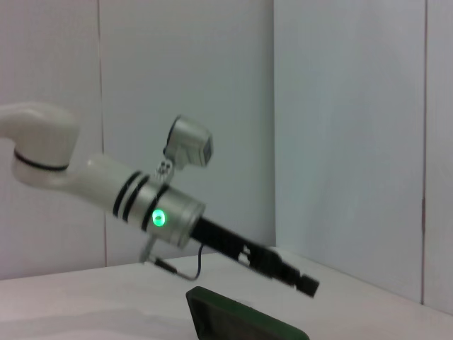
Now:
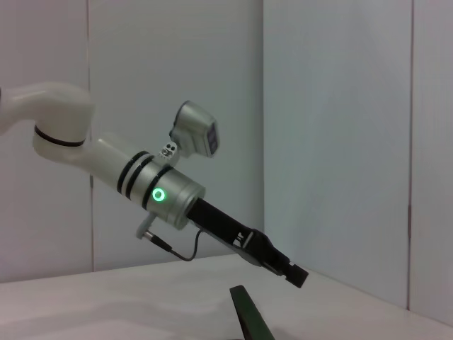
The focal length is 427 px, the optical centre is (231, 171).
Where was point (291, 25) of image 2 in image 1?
[301, 21]
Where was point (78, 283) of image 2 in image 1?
[91, 279]
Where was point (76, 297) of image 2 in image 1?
[89, 293]
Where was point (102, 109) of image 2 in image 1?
[114, 106]
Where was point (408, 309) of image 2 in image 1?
[422, 303]
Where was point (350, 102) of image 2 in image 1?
[361, 96]
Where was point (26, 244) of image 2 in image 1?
[40, 240]
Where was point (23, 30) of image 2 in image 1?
[35, 28]
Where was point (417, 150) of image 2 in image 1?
[431, 144]
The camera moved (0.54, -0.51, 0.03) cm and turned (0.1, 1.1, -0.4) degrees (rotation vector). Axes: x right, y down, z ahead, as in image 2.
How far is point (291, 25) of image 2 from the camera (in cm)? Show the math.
Same point in image 1: (301, 21)
Lens distortion: small
With the camera's turn undone = (301, 21) rotated by (-0.1, -1.1, 0.4) degrees = (294, 23)
Shift in x = 294 - 291 = 3 px, too small to triangulate
Depth by eye ≈ 78.9 cm
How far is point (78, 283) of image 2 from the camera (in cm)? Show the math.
Same point in image 1: (91, 279)
Lens distortion: small
With the camera's turn undone = (91, 279) rotated by (-0.1, -1.1, 0.4) degrees = (81, 279)
Shift in y = 279 - 283 = -4 px, too small to triangulate
Depth by eye ≈ 70.1 cm
